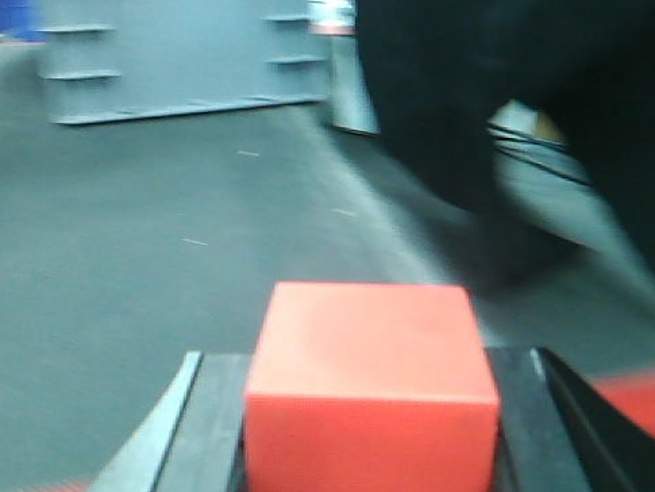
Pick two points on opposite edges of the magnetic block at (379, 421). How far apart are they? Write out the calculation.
Real span ≈ 3.4 cm
Opposite edges: (246, 421), (496, 421)
Span in the image = 496 - 246 = 250 px
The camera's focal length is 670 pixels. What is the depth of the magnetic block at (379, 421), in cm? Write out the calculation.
Distance = focal length × real span / span in the image = 670 × 3.4 / 250 = 9.1 cm
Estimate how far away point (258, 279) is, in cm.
62.5
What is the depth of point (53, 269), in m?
0.631
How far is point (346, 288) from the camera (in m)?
0.110
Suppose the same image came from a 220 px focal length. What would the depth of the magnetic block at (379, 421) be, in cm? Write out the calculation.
Distance = focal length × real span / span in the image = 220 × 3.4 / 250 = 3.0 cm
